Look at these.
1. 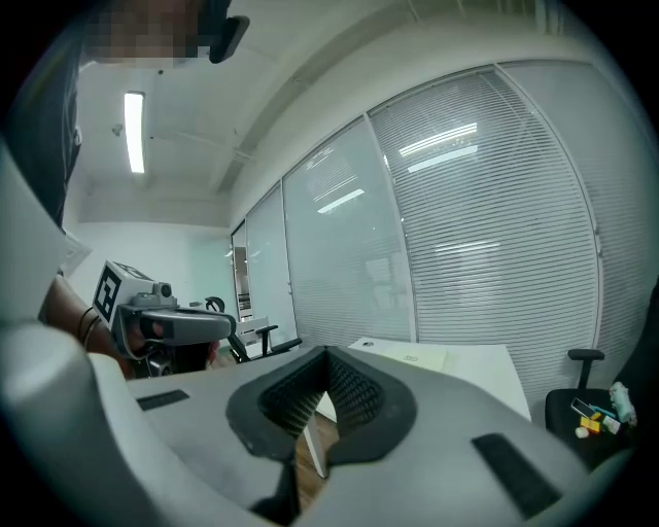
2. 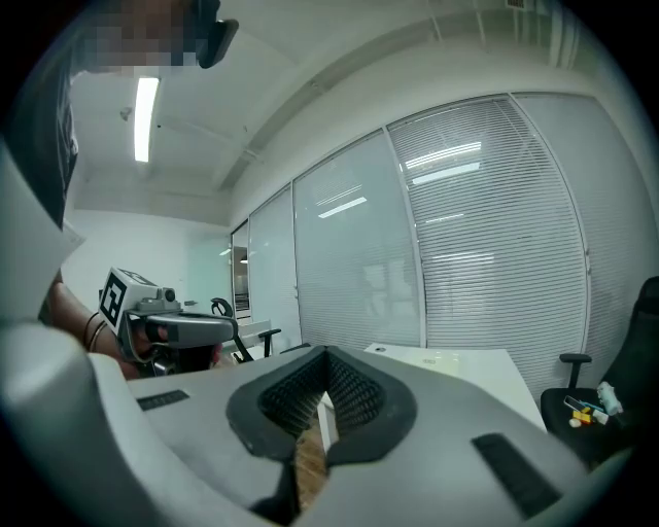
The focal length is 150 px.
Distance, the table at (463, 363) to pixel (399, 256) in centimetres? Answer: 66
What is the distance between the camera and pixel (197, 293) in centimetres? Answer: 209
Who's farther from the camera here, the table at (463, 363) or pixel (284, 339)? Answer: pixel (284, 339)
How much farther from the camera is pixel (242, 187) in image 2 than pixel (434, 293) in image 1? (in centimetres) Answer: 171
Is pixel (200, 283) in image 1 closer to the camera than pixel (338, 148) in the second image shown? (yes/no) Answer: no
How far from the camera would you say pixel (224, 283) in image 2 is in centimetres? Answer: 244
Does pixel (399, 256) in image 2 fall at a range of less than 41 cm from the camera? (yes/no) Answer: no
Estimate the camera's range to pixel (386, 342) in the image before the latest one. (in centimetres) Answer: 80
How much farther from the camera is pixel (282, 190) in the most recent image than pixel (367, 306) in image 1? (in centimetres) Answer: 71
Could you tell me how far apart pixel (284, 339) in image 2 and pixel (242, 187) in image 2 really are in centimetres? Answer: 259
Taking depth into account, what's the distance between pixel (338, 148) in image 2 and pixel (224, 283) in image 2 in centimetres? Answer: 269
